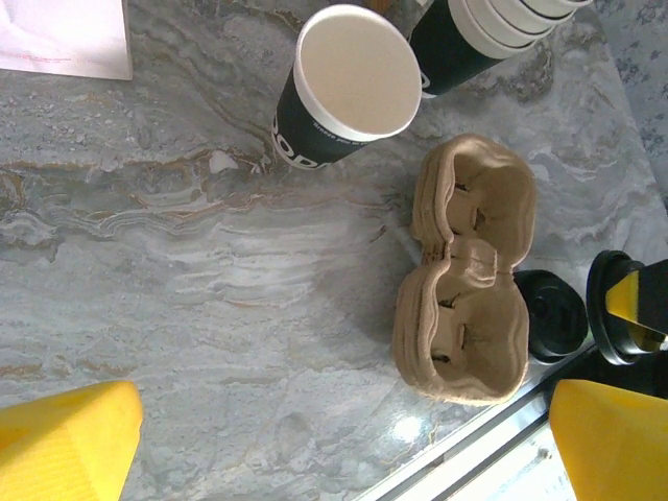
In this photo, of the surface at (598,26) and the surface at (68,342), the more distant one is the surface at (598,26).
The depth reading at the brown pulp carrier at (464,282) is 32.3 centimetres.
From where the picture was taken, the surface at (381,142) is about 38.9 centimetres away.
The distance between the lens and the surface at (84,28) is 24.0 centimetres.
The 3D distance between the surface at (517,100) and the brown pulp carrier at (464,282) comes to 27.7 centimetres.
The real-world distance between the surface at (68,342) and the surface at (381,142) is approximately 29.9 centimetres.
